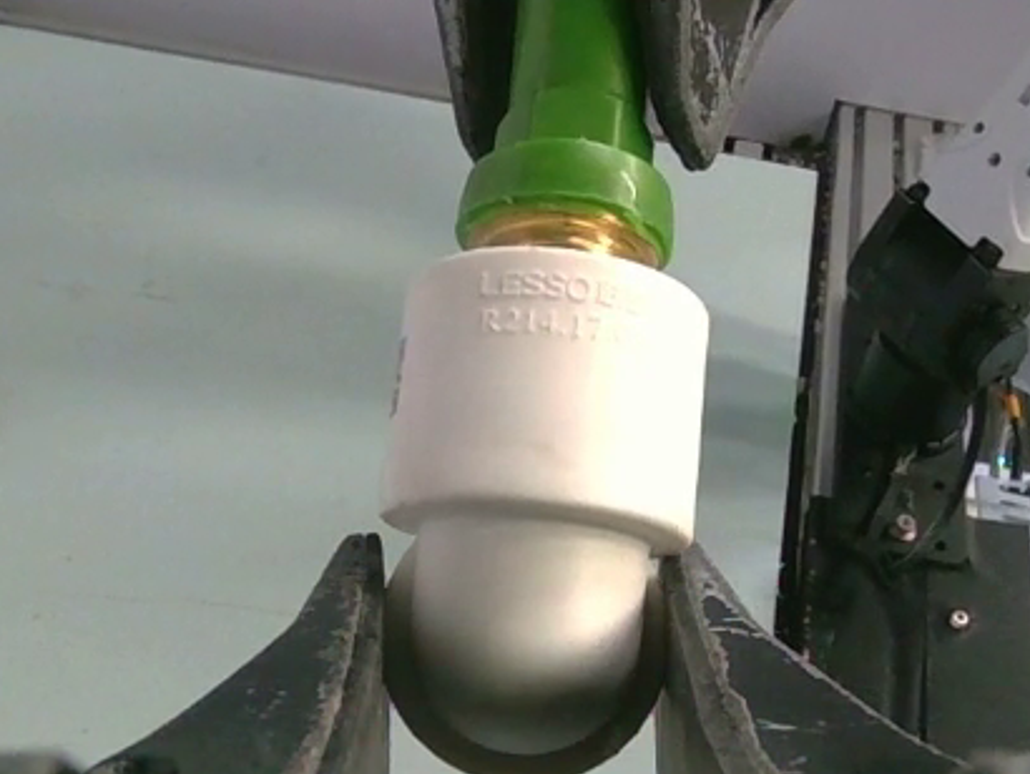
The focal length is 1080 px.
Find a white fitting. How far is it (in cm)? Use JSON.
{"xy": [543, 451], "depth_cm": 11.6}
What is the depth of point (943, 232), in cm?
50.2
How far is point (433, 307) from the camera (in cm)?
12.5
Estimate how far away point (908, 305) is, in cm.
52.2
